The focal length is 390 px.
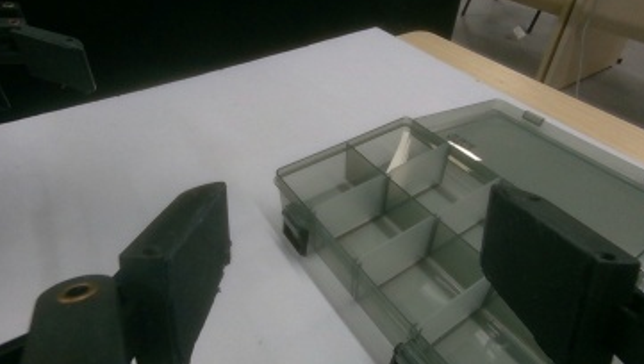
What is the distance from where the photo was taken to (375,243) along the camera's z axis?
282mm

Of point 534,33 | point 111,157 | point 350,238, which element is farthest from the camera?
point 534,33

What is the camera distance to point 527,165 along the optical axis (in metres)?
0.338

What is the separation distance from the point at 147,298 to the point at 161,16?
0.830 m

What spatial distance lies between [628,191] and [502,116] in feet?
0.413

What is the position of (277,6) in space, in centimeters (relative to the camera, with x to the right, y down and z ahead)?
(-9.9, -39.1, 85.8)

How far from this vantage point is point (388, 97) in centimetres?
43.7

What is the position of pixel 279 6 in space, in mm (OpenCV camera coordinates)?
(-95, -392, 860)

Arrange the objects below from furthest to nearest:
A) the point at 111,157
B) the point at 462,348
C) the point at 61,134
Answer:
the point at 61,134, the point at 111,157, the point at 462,348

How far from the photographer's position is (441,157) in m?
0.305

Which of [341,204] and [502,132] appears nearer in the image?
[341,204]

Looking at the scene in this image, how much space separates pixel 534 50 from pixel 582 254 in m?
2.283

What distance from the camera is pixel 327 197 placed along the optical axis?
31.8 centimetres

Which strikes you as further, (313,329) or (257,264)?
(257,264)

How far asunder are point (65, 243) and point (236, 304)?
145 mm

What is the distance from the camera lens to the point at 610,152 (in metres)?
0.358

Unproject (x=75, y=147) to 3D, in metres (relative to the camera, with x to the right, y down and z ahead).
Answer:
(-0.240, -0.034, 0.374)

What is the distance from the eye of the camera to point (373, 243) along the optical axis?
28.2 centimetres

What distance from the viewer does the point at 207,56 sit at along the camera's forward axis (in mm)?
848

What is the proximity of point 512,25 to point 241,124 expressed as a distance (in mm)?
2338

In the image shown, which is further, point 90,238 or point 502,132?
point 502,132

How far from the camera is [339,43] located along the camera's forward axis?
547mm

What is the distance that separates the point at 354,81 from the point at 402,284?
0.928 feet
